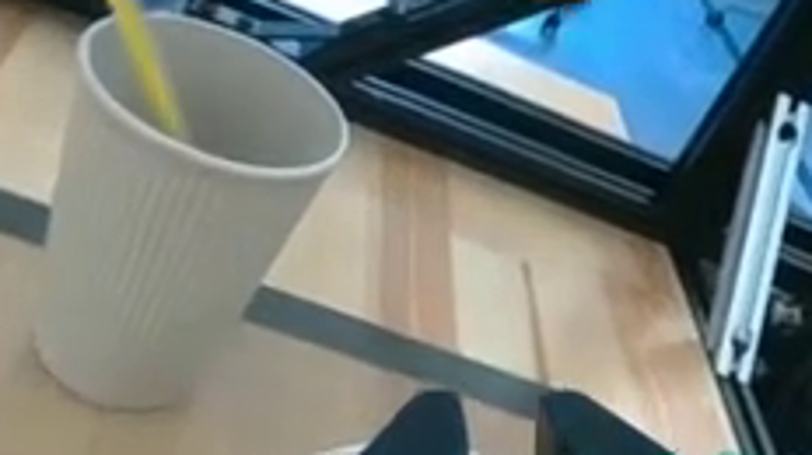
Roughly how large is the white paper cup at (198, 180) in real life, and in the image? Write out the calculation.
Physical size ~ 12.8 cm
Edge pixels: (159, 406), (224, 31)
Size in the image = sqrt((224 - 159)**2 + (406 - 31)**2) = 381 px
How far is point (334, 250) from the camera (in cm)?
51.5
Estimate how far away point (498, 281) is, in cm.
55.6
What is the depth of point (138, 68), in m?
0.353
